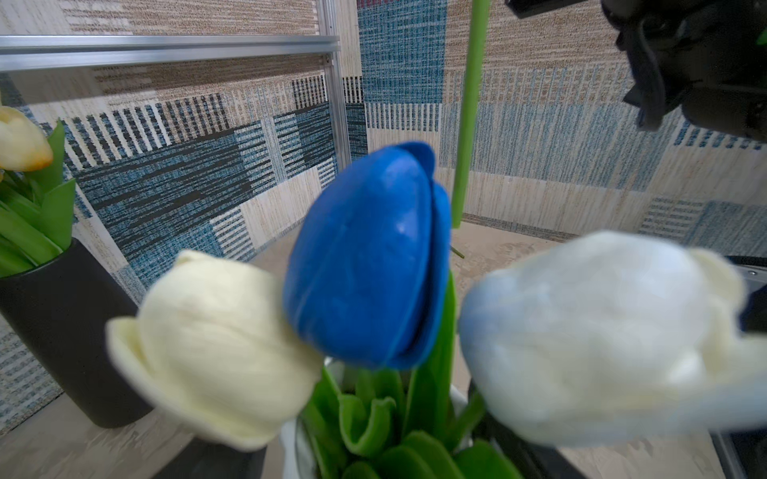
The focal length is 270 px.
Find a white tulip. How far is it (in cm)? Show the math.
Location: (211, 355)
Edge pixels: (156, 282), (288, 419)
Span in pixels = sqrt((288 - 156)^2 + (419 - 282)^2) = 190 px
Real span ≈ 3.9 cm
Depth = focal length * real span / span in pixels = 270 * 3.9 / 190 = 5.5 cm
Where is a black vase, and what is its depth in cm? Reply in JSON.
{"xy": [60, 301], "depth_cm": 25.8}
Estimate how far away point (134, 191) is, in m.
0.430
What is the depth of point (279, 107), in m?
0.624
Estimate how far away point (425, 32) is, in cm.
57.3
